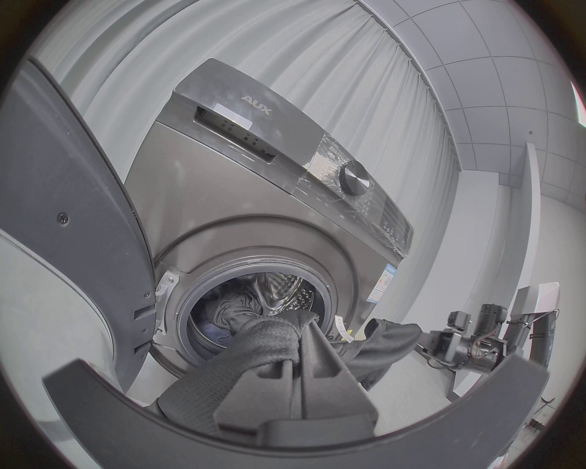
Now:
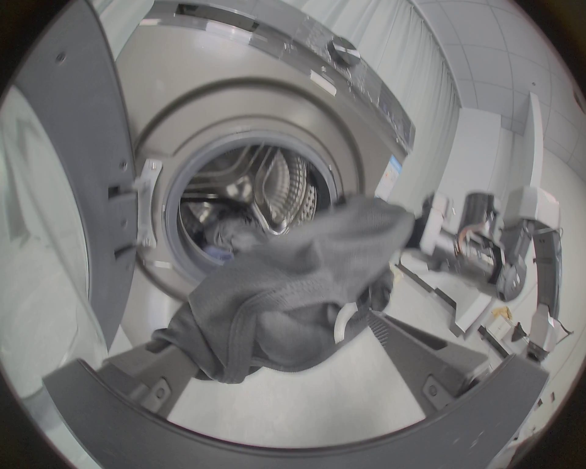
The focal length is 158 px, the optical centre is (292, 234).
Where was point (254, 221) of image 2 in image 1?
[254, 300]
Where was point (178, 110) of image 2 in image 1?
[195, 236]
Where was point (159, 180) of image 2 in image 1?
[174, 290]
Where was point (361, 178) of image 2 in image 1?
[356, 288]
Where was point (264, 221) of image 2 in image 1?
[263, 299]
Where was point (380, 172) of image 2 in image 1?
[374, 279]
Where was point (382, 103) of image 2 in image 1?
[384, 220]
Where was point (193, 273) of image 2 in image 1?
[194, 357]
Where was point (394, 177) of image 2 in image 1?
[389, 279]
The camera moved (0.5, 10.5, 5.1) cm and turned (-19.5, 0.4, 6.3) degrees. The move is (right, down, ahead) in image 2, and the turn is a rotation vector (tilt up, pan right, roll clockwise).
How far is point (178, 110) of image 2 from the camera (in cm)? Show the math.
In image 1: (195, 236)
Lens distortion: too large to triangulate
Depth: about 13.8 cm
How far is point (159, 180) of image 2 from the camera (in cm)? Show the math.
In image 1: (174, 290)
Lens distortion: too large to triangulate
Depth: about 16.8 cm
